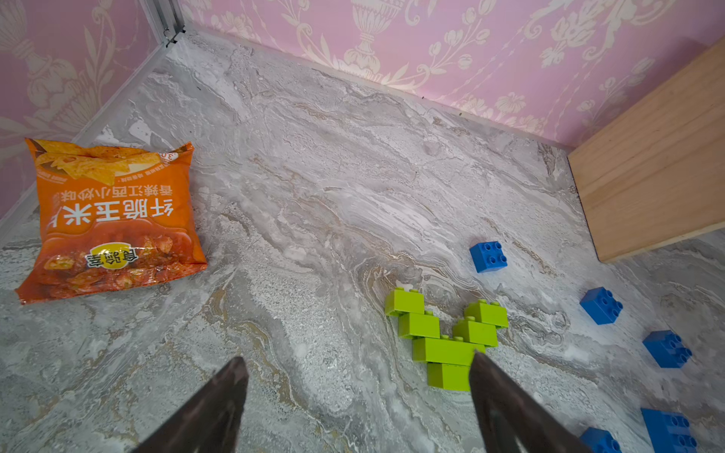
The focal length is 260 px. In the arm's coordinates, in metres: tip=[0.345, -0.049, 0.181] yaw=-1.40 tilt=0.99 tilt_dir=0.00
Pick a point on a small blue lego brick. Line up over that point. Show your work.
Small blue lego brick: pixel (597, 302)
Where the gripper would land: (315, 368)
Gap right in the picture ≈ 0.350 m
Gap up in the picture ≈ 0.069 m
Picture right, in the arm's axes = (cos(yaw), sin(yaw)) = (cos(-1.40), sin(-1.40)) = (0.170, -0.985)
Picture up, in the arm's axes = (-sin(yaw), cos(yaw)) = (0.985, 0.170)
Move = gap right × picture right + gap up × picture up = 0.350 × (0.170, -0.985) + 0.069 × (0.985, 0.170) = (0.127, -0.333) m
New position = tip + move = (0.345, -0.049) + (0.127, -0.333) = (0.472, -0.382) m
Length of the move = √(0.127² + (-0.333)²) = 0.356 m
Lined up already (within 0.02 m)? 0.356 ≥ 0.02, so no
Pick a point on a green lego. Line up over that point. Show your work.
Green lego: pixel (477, 332)
Where the gripper would land: (315, 368)
Gap right in the picture ≈ 0.158 m
Gap up in the picture ≈ 0.031 m
Picture right, in the arm's axes = (cos(yaw), sin(yaw)) = (cos(-1.40), sin(-1.40)) = (0.170, -0.985)
Picture up, in the arm's axes = (-sin(yaw), cos(yaw)) = (0.985, 0.170)
Move = gap right × picture right + gap up × picture up = 0.158 × (0.170, -0.985) + 0.031 × (0.985, 0.170) = (0.057, -0.150) m
New position = tip + move = (0.345, -0.049) + (0.057, -0.150) = (0.402, -0.199) m
Length of the move = √(0.057² + (-0.150)²) = 0.160 m
Lined up already (within 0.02 m)? 0.160 ≥ 0.02, so no
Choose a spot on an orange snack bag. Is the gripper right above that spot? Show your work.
Orange snack bag: pixel (119, 238)
Where the gripper would land: (315, 368)
Gap right in the picture ≈ -0.175 m
Gap up in the picture ≈ 0.091 m
Picture right, in the arm's axes = (cos(yaw), sin(yaw)) = (cos(-1.40), sin(-1.40)) = (0.170, -0.985)
Picture up, in the arm's axes = (-sin(yaw), cos(yaw)) = (0.985, 0.170)
Move = gap right × picture right + gap up × picture up = -0.175 × (0.170, -0.985) + 0.091 × (0.985, 0.170) = (0.060, 0.188) m
New position = tip + move = (0.345, -0.049) + (0.060, 0.188) = (0.405, 0.139) m
Length of the move = √(0.060² + 0.188²) = 0.197 m
Lined up (within 0.02 m)? 0.197 ≥ 0.02, so no
